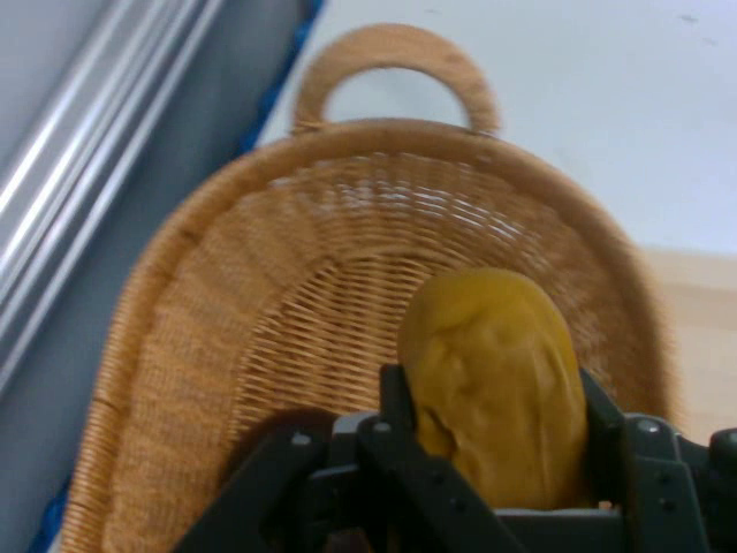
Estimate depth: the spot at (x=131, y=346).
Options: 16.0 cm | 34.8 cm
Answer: 34.8 cm
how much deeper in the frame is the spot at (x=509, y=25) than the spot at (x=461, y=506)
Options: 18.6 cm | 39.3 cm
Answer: 39.3 cm
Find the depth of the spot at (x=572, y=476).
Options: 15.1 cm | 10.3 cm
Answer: 15.1 cm
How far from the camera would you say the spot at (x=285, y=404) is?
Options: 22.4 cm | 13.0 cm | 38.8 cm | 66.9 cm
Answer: 38.8 cm
